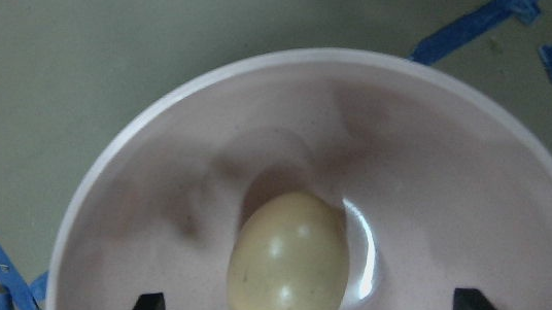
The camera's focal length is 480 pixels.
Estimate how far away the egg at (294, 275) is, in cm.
16.7
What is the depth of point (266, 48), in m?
0.189
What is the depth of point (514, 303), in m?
0.147
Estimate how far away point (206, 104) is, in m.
0.138
